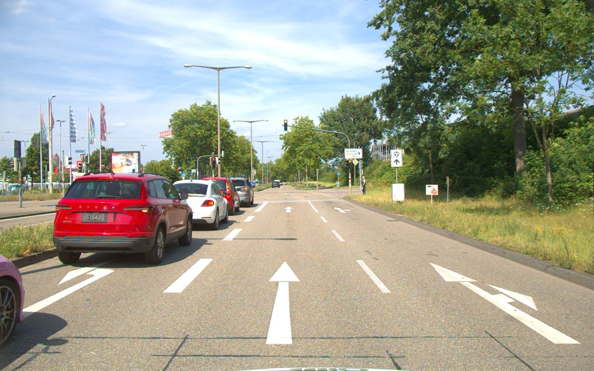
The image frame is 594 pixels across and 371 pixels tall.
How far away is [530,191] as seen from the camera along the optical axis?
2244cm

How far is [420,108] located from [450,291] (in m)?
21.0

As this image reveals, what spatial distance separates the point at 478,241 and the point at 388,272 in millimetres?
4366

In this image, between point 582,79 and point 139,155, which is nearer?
point 582,79

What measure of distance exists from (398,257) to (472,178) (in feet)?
76.7

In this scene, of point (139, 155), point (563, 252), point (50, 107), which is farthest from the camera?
point (139, 155)

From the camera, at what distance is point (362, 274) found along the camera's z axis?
825cm

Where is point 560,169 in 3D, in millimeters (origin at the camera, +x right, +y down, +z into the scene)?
(10466, -514, 20195)

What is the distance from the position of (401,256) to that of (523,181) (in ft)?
58.9

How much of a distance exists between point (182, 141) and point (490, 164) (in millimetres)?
53579

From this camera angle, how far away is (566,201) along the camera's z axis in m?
19.3

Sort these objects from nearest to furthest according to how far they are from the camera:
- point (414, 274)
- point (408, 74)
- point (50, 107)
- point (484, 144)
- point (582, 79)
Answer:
point (414, 274), point (582, 79), point (408, 74), point (484, 144), point (50, 107)

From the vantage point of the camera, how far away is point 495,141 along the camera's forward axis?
1337 inches

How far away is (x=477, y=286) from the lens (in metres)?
7.33

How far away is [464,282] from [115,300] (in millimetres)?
4983

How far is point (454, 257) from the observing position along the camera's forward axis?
10.1 meters

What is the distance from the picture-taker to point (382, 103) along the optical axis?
96.5ft

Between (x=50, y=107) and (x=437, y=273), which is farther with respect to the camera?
(x=50, y=107)

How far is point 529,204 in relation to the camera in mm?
20307

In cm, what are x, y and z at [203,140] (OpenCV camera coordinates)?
(-1524, -624, 7740)

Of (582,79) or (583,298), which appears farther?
(582,79)

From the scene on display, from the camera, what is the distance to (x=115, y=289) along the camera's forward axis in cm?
694

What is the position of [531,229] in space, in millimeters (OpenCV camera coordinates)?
(5362, 1044, 11664)
